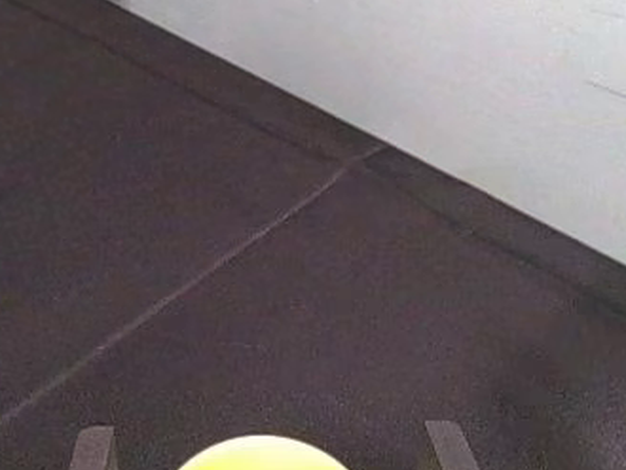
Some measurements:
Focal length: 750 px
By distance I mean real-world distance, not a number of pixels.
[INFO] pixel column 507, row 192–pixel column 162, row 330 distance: 0.521 m
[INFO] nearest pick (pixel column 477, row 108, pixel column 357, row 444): Pixel column 357, row 444
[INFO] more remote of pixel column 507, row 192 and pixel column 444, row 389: Pixel column 507, row 192
